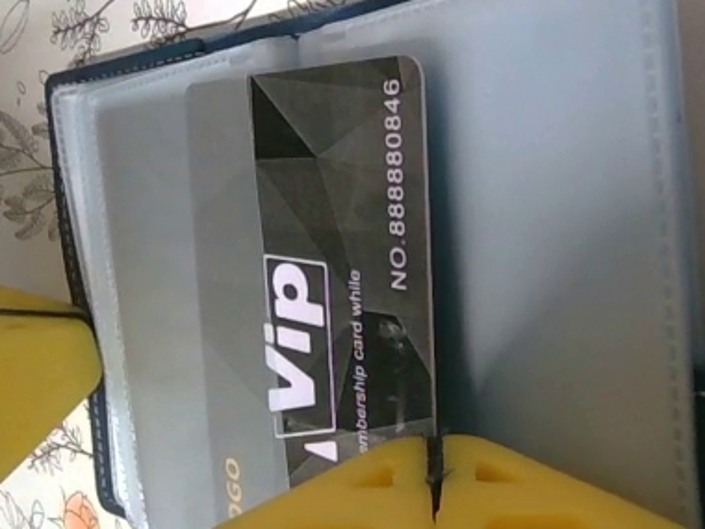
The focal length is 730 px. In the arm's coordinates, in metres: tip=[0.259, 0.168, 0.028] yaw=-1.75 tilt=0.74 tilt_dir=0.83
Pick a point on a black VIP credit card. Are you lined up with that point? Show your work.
Black VIP credit card: at (336, 255)
Where the gripper would land if lowered straight down: (503, 432)
Offset right in the picture ≈ -0.015 m
Offset up in the picture ≈ 0.028 m
Picture right, in the arm's axes = (cos(yaw), sin(yaw)) = (cos(-1.75), sin(-1.75)) = (-0.178, -0.984)
Picture up, in the arm's axes = (-sin(yaw), cos(yaw)) = (0.984, -0.178)
Move = offset right × picture right + offset up × picture up = -0.015 × (-0.178, -0.984) + 0.028 × (0.984, -0.178) = (0.030, 0.010) m
Goal = tip + move = (0.259, 0.168) + (0.030, 0.010) = (0.289, 0.178) m
Length of the move = √(0.030² + 0.010²) = 0.032 m
Lined up (within 0.02 m)? 0.032 ≥ 0.02, so no
